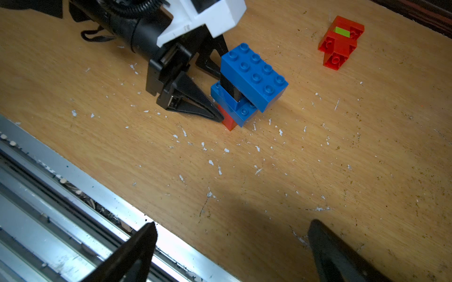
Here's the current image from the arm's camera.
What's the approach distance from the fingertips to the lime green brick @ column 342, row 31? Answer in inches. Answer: Estimated 12.8 in.
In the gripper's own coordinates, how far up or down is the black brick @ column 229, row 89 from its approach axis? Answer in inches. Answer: The TCP, moving up or down in the gripper's own frame to center on the black brick @ column 229, row 89, needs to go 2.1 in up.
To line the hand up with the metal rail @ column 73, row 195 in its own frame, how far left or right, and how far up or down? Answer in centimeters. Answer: In gripper coordinates, pointing the fingers straight at the metal rail @ column 73, row 195 calls for a shift of 21.2 cm left and 7.1 cm down.
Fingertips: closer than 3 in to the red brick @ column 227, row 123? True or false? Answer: False.
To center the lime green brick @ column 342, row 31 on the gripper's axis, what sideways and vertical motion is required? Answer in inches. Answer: Move the gripper 9.1 in right and 5.1 in up.
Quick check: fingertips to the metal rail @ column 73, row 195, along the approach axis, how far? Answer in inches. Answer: I'd say 3.8 in.
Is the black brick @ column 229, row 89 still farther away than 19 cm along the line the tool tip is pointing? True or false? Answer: False.
